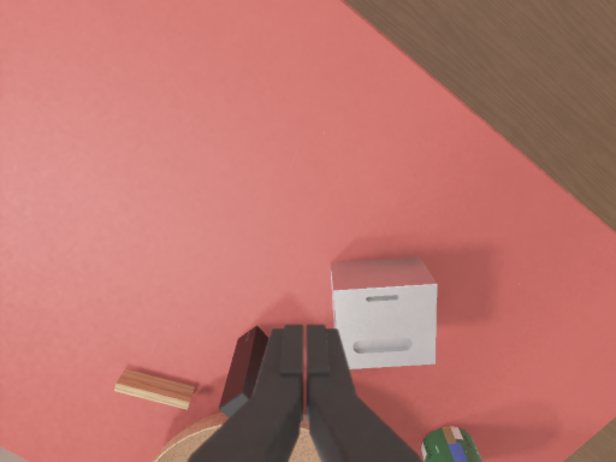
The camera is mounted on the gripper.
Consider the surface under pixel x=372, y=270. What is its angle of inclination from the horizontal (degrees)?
~90°

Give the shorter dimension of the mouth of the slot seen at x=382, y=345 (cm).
~1.2 centimetres

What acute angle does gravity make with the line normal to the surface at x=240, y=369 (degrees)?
~90°

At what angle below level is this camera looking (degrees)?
~72°

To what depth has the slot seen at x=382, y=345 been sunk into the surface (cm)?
~0.5 centimetres

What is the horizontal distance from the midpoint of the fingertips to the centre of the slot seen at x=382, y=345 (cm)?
~13.9 centimetres

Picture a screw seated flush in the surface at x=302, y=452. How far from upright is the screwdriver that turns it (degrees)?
~0°

